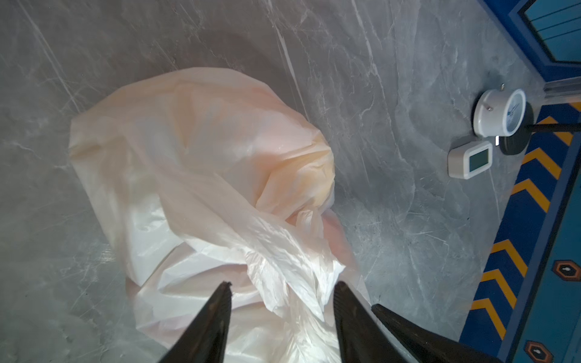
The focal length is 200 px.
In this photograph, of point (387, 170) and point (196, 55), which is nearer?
point (196, 55)

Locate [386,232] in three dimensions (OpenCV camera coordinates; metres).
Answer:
(0.186, 0.091, 0.367)

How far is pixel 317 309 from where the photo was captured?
13.3cm

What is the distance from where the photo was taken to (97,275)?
0.209 metres

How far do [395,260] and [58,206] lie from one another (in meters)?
0.484

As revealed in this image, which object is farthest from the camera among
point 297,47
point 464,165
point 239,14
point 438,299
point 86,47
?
point 438,299

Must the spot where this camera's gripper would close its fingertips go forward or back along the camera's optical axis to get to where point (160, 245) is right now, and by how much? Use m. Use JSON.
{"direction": "forward", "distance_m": 0.039}

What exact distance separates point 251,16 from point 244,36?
2.3 centimetres

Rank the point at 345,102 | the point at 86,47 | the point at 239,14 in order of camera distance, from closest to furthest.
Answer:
the point at 86,47
the point at 239,14
the point at 345,102

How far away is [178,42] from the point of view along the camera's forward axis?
0.668ft

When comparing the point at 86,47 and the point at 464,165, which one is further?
the point at 464,165

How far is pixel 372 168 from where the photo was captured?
0.330m

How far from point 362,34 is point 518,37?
44.9 cm

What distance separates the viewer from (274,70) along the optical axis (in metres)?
0.244

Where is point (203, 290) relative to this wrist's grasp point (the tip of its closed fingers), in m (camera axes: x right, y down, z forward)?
(-0.059, 0.027, 0.057)

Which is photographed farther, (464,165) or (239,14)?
(464,165)

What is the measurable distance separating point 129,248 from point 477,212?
65.9 centimetres

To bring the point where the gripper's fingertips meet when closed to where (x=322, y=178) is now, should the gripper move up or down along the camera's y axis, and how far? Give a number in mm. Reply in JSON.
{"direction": "up", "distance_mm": 50}

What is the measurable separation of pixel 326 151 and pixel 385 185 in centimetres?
20.7

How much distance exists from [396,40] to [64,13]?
1.269ft

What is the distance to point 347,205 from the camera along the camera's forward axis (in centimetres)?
32.2

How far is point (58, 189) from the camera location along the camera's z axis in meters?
0.187

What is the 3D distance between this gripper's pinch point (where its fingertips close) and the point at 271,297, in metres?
0.060

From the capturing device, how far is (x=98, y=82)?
0.608 ft

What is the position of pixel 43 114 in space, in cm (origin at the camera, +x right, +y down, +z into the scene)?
(-20.7, -5.1, 17.5)

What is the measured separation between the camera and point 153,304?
0.141 meters

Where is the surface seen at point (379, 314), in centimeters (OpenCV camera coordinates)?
(8.2, 10.9, 17.3)
